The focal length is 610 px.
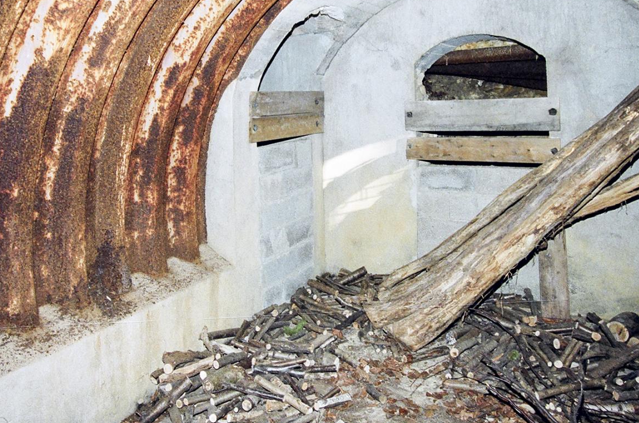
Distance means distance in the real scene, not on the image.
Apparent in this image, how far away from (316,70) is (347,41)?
0.63m

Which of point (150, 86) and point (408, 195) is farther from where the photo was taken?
point (408, 195)

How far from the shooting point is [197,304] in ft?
23.2

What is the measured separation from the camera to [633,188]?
22.1ft

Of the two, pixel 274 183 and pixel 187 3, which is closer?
pixel 187 3

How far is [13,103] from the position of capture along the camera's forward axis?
4862mm

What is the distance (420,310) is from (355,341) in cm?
112

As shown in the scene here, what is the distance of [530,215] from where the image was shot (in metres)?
6.58

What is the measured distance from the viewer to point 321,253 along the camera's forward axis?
9600 millimetres

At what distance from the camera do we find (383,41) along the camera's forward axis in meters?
8.84

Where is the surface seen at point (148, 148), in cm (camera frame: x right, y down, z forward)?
(-186, -68, 658)

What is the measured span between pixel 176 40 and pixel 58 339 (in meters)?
3.10

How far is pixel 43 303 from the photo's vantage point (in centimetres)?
575

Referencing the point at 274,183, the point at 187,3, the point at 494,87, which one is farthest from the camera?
the point at 494,87

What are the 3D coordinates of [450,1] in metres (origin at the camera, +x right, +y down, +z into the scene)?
(1.77, -2.85, 8.25)

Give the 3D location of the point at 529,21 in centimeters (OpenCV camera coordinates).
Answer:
(271, -245, 784)

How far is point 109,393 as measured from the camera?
5.90 m

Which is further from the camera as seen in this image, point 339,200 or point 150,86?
point 339,200

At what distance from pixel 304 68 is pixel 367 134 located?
1.37 metres

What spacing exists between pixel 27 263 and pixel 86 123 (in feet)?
4.45

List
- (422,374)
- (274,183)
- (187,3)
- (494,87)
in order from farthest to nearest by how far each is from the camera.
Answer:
(494,87) > (274,183) > (422,374) > (187,3)

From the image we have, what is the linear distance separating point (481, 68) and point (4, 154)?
7.94 m

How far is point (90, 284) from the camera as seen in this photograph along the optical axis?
612 centimetres
